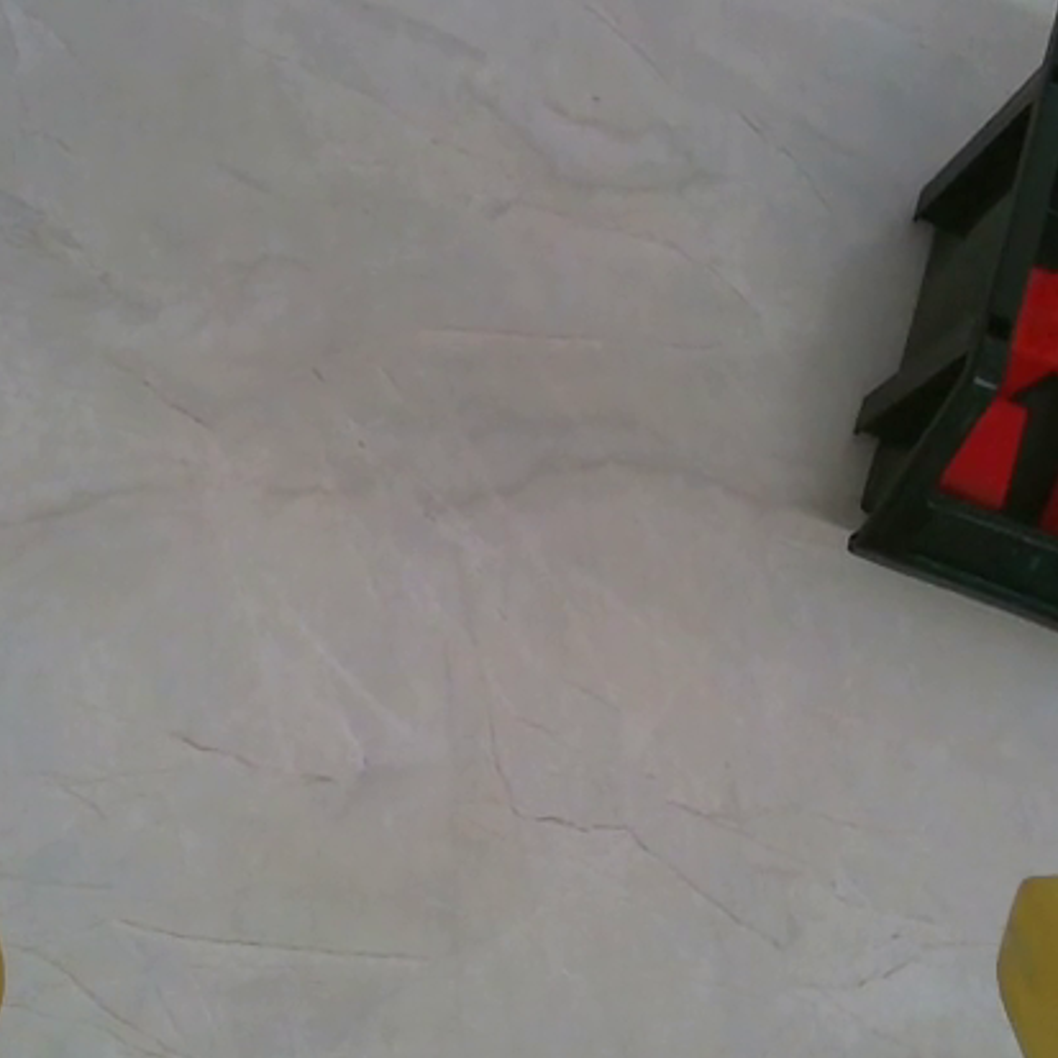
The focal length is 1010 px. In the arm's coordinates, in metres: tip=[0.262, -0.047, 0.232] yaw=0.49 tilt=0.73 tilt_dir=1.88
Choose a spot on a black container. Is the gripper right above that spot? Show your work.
Black container: at (967, 398)
Spot straight below the gripper: (378, 860)
Gap right in the image: about 0.154 m
Gap up in the image: about 0.121 m
Image right, in the arm's axes = (cos(yaw), sin(yaw)) = (cos(0.49), sin(0.49)) = (0.882, 0.471)
Image up, in the arm's axes = (-sin(yaw), cos(yaw)) = (-0.471, 0.882)
Move = gap right * image right + gap up * image up = 0.154 * (0.882, 0.471) + 0.121 * (-0.471, 0.882) = (0.079, 0.179) m
Target = tip + move = (0.262, -0.047) + (0.079, 0.179) = (0.341, 0.132) m
Length of the move = sqrt(0.079^2 + 0.179^2) = 0.196 m
Lined up (within 0.02 m)? 0.196 >= 0.02, so no
